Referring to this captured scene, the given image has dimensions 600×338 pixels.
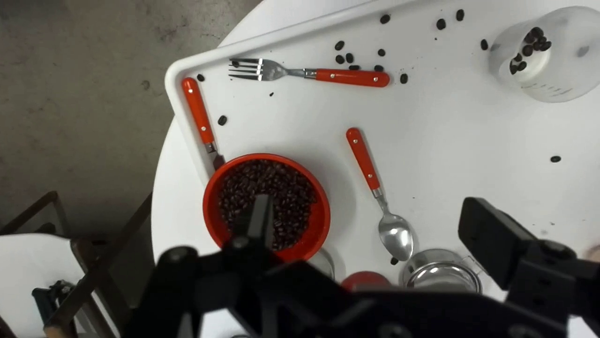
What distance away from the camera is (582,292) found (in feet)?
0.371

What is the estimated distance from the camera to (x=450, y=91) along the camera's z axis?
410mm

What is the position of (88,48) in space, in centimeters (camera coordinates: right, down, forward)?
(-70.7, -40.5, 115.4)

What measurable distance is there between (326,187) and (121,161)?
1111 millimetres

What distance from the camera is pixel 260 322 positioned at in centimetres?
10.3

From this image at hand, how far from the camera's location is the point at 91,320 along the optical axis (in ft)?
3.293

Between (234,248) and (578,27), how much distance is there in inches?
15.44

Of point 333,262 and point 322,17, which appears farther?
point 333,262

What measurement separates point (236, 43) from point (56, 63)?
1.138 m

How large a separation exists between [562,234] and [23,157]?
170.1cm

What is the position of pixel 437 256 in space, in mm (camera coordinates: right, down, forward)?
(189, 120, 472)

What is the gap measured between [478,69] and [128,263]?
1.535 meters

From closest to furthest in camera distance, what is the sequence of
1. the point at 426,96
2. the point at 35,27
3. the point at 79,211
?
1. the point at 426,96
2. the point at 35,27
3. the point at 79,211

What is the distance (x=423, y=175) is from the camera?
1.476 ft

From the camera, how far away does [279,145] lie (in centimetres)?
45.7

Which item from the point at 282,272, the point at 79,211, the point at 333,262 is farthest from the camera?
the point at 79,211

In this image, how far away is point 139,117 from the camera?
1237mm

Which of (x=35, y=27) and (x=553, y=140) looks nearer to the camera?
(x=553, y=140)

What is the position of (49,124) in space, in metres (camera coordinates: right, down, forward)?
(-0.934, -0.165, 1.288)

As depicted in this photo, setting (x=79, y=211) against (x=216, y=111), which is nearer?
(x=216, y=111)

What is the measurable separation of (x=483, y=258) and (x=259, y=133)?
349mm

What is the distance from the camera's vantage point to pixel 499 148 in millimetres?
427

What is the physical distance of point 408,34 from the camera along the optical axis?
39.2 cm
